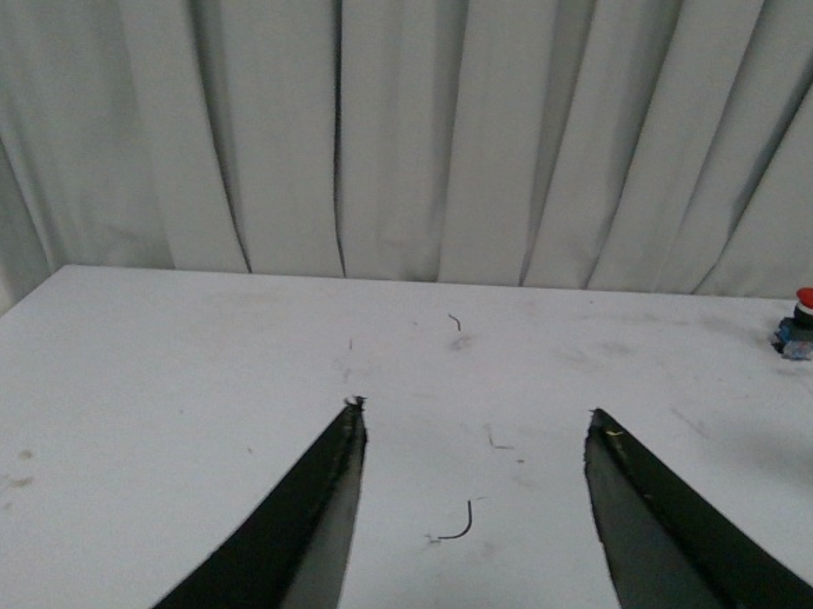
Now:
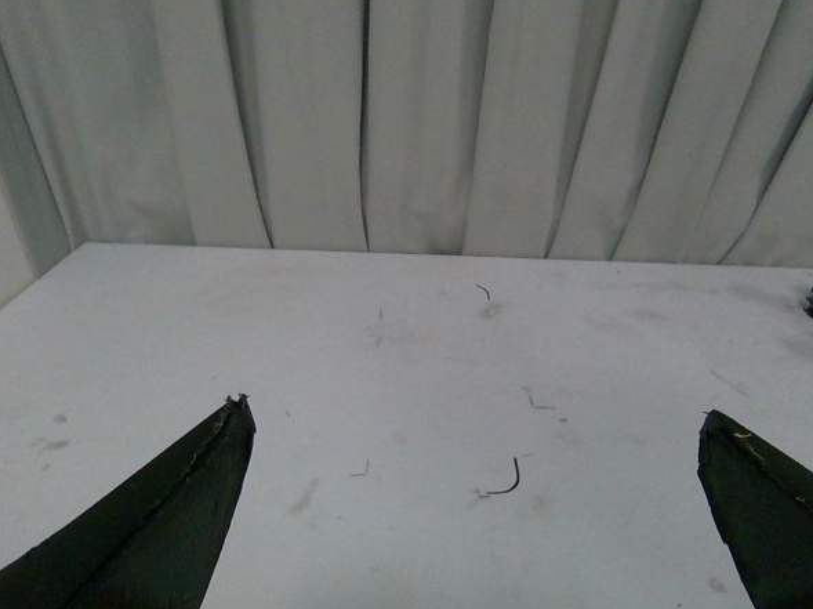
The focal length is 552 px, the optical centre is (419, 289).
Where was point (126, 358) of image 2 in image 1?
[96, 389]
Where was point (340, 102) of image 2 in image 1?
[312, 135]
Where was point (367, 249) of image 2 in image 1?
[343, 275]
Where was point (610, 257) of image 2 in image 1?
[584, 286]
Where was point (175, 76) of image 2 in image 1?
[149, 107]
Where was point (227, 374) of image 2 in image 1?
[194, 408]
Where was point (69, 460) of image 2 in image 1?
[32, 498]
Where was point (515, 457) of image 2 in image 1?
[469, 500]
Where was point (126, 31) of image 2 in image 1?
[100, 62]
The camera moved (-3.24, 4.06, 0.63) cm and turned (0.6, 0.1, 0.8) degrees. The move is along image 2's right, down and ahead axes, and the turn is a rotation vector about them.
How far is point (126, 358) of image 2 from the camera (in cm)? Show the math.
Match in image 1: (96, 389)
Lens distortion: small
With the camera's turn undone = (96, 389) rotated by (-0.6, -0.1, -0.8) degrees = (96, 400)
Disparity in y = 400 − 358 = 42 px
Pixels from centre = 400 − 289 = 111 px
Depth = (focal length × move down − pixels from centre × move ahead) ÷ disparity = (552 × 4.06 − 111 × 0.63) ÷ 42 = (2241.12 − 69.93) ÷ 42 = 2171.19 ÷ 42 = 51.7 cm
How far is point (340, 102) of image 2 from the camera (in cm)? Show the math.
Match in image 1: (312, 135)
Lens distortion: small
With the camera's turn undone = (312, 135) rotated by (-0.6, -0.1, -0.8) degrees = (309, 143)
Disparity in y = 143 − 102 = 41 px
Pixels from centre = 143 − 289 = -146 px
Depth = (focal length × move down − pixels from centre × move ahead) ÷ disparity = (552 × 4.06 − (-146) × 0.63) ÷ 41 = (2241.12 − (-91.98)) ÷ 41 = 2333.1 ÷ 41 = 56.9 cm
